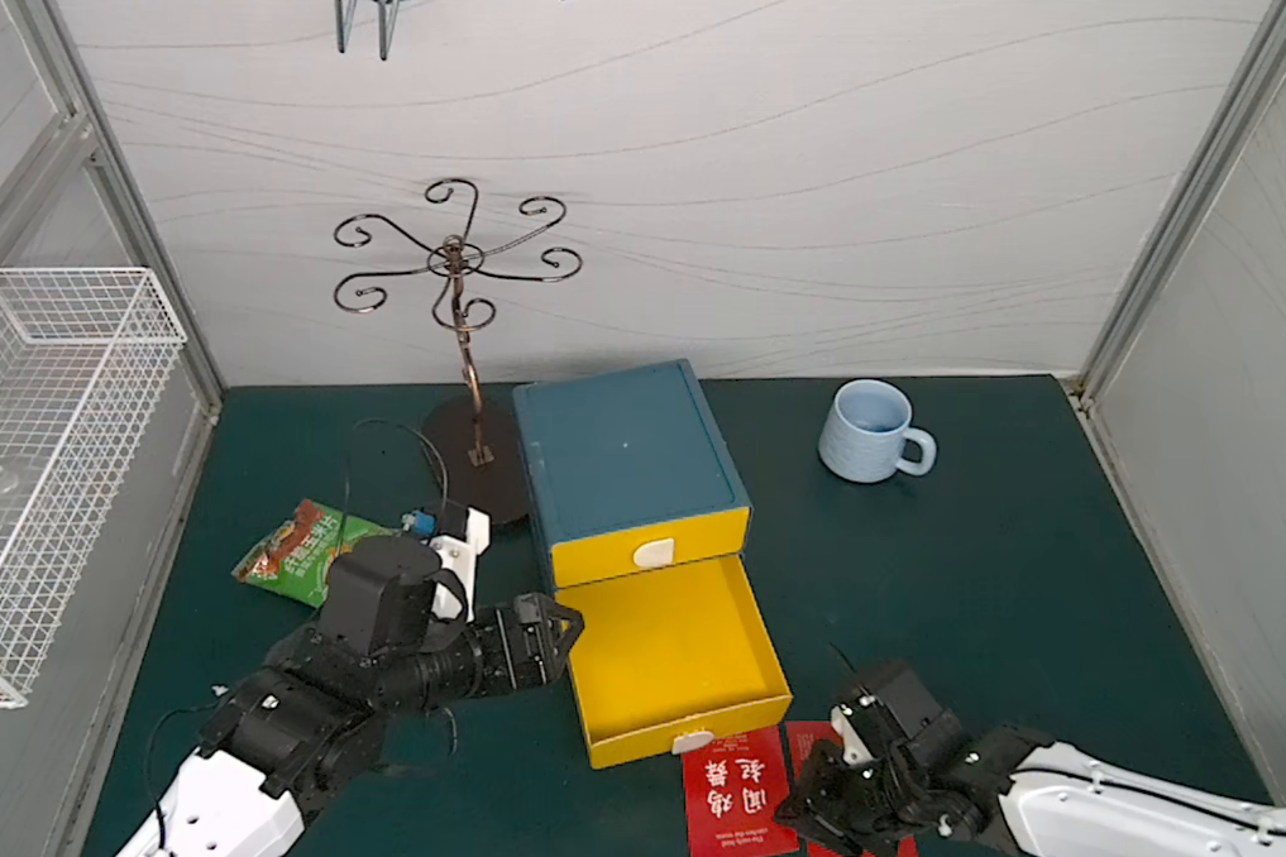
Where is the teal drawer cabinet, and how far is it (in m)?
(635, 449), 0.879 m
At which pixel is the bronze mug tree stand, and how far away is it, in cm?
(462, 439), 108.1 cm
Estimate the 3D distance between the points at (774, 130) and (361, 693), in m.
0.727
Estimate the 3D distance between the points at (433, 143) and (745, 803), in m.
0.752
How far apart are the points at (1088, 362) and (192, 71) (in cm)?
113.3
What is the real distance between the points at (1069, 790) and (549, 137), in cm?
77.6
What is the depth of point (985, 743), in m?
0.661
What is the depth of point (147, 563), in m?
1.113
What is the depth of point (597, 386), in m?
0.928
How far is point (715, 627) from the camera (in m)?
0.917
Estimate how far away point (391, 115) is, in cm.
97.7
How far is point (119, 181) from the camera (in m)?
0.991
